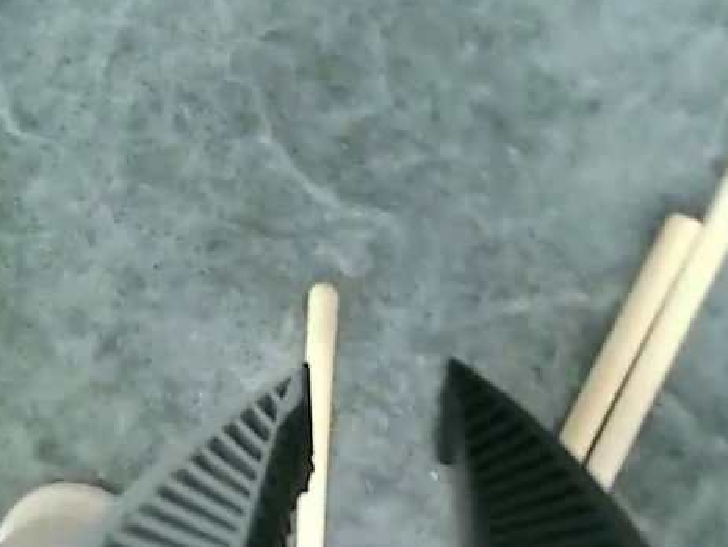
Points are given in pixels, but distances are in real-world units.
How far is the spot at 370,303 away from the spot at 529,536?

6.4cm.

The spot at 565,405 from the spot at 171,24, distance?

10.7cm.

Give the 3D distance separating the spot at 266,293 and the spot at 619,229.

7.0cm.

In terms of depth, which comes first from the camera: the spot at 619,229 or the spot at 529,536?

The spot at 529,536.

